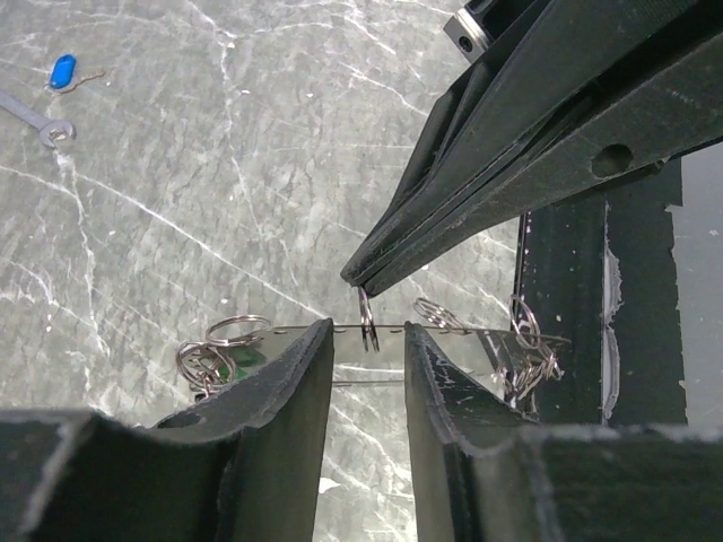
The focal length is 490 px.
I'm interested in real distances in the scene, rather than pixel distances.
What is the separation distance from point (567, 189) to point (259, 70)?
1.507 feet

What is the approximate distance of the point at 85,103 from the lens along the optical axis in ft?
1.697

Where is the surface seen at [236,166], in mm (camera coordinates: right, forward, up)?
(-114, 457, 96)

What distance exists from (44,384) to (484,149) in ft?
1.295

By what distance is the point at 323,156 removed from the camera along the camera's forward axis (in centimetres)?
44.9

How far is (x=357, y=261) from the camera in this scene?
151 mm

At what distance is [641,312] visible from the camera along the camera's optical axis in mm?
346

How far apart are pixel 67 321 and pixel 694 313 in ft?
1.595

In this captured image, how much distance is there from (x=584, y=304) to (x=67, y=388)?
397 millimetres

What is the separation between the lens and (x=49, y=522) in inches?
1.22

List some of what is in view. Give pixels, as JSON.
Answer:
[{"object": "small wire ring", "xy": [366, 322]}, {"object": "keyring", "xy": [453, 321]}]

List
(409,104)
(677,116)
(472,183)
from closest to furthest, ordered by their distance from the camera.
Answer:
(677,116) < (472,183) < (409,104)

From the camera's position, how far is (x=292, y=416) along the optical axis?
0.086 meters

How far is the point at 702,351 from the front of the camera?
32.9cm

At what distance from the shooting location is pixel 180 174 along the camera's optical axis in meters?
0.460

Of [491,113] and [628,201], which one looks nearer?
[491,113]

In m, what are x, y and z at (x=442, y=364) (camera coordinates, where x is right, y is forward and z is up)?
(0.018, 0.106, -0.020)
